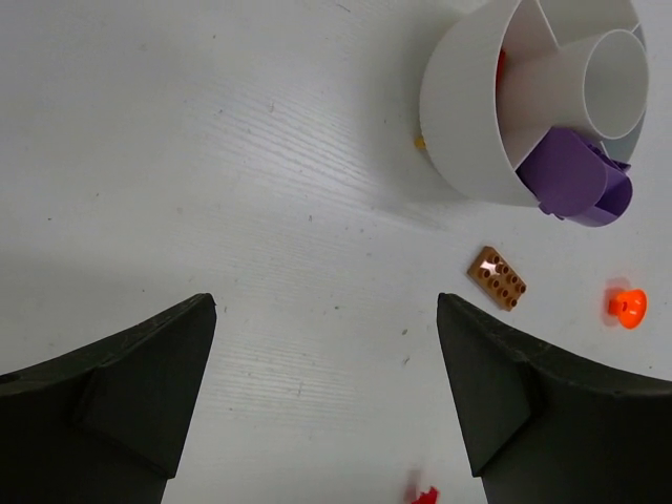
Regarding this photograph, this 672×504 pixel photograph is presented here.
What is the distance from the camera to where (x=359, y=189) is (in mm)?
312

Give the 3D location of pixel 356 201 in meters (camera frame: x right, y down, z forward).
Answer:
(0.013, -0.043, 0.313)

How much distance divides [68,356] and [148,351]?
0.017 m

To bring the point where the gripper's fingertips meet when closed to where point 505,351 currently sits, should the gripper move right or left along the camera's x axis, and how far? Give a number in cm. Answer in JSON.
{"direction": "right", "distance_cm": 4.3}

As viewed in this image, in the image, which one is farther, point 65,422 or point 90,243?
point 90,243

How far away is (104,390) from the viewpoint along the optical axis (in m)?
0.081

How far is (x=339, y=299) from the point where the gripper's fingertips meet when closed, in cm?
17.3

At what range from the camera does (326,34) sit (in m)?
0.282

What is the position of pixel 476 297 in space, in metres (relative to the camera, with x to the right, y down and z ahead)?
(0.128, 0.037, 0.382)

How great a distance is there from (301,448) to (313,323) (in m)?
0.105

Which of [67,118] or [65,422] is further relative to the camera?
[67,118]

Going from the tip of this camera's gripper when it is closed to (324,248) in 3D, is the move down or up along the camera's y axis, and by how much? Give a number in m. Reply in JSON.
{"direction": "up", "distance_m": 0.023}

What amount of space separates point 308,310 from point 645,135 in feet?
1.386

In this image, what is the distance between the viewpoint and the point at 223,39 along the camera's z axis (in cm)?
25.6

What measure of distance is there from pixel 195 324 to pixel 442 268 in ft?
0.870

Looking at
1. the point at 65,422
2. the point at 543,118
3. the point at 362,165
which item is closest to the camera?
the point at 65,422

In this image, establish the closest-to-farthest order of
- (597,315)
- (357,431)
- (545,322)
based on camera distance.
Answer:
(357,431) → (545,322) → (597,315)

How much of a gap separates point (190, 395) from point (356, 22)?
0.272 m

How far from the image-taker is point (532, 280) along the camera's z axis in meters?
0.410

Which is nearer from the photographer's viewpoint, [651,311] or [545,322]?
[545,322]

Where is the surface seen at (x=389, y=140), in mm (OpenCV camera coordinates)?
(38, -91, 316)

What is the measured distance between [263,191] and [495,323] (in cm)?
20.6

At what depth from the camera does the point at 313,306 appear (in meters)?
0.313

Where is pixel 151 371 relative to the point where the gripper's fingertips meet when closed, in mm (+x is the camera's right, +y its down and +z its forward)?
(-41, 12, -48)

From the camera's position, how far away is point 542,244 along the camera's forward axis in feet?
1.335

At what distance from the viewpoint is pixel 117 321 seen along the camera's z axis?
0.258 m

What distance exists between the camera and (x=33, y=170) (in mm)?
227
